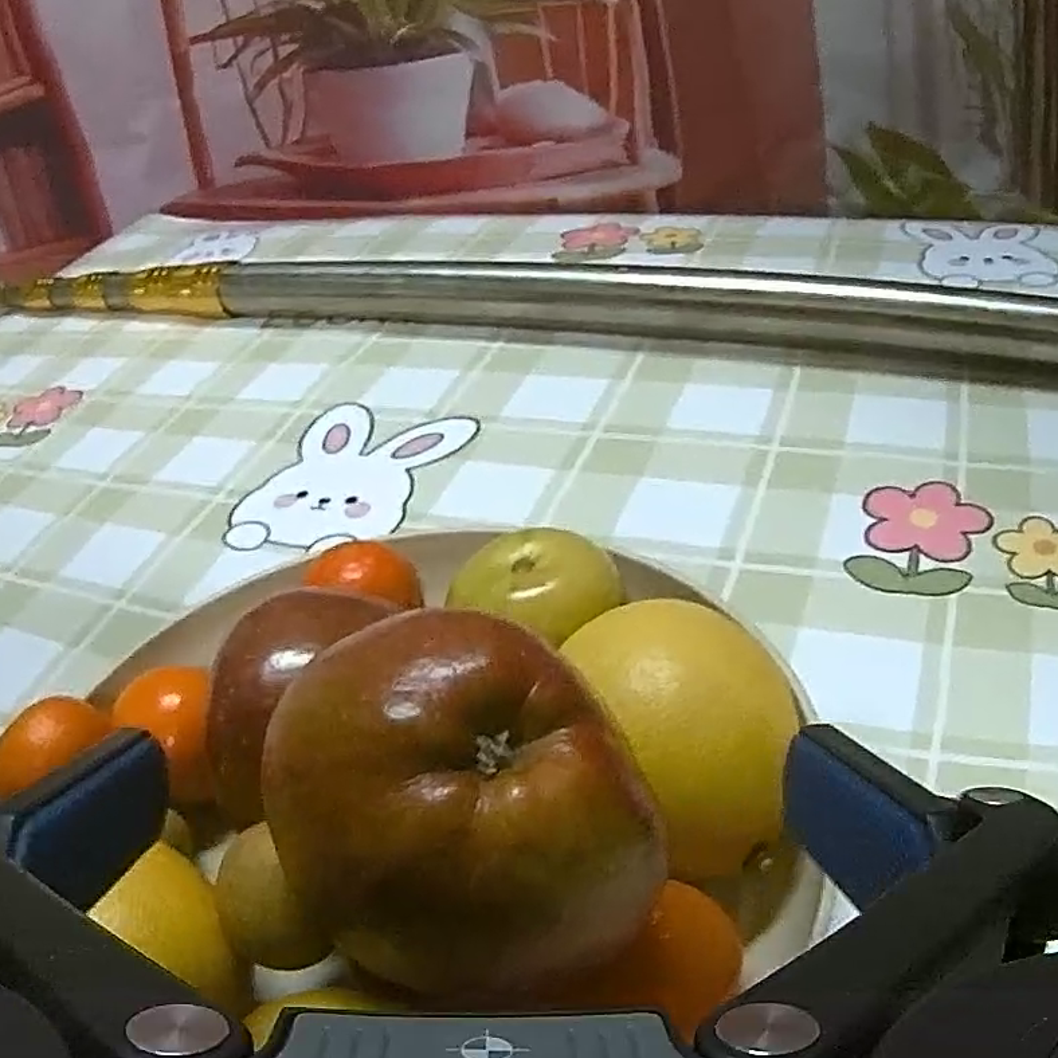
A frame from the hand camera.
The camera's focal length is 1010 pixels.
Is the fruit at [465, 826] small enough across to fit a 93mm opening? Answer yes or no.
Yes.
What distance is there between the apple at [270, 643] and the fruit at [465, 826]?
About 0.102m.
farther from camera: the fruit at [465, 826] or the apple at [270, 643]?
The apple.
